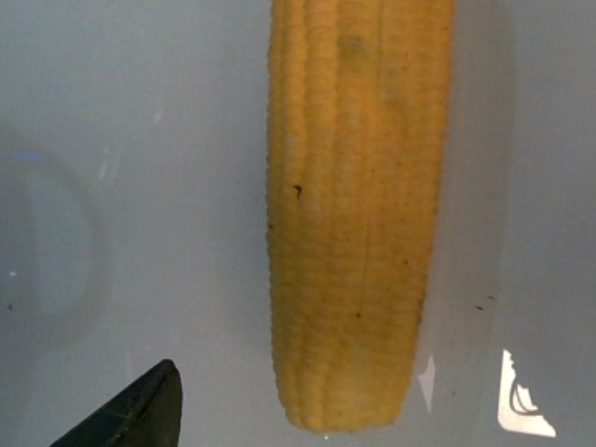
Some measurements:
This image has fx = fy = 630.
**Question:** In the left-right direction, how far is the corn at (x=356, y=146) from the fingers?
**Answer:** Left 1.5 cm

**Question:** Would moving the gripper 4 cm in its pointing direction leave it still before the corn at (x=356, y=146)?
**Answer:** Yes

